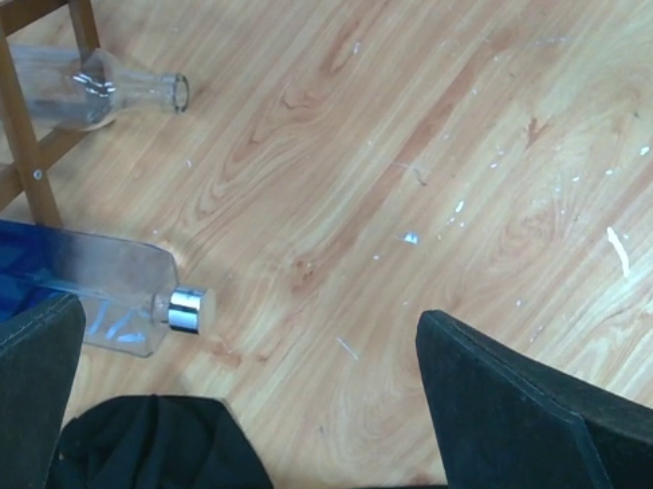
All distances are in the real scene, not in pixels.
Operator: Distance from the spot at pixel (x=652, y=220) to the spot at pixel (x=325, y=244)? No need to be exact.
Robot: Approximately 22cm.
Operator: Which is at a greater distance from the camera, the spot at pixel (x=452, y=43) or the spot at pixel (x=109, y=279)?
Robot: The more distant is the spot at pixel (x=452, y=43).
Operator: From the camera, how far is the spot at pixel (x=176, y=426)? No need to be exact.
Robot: Close to 41cm.
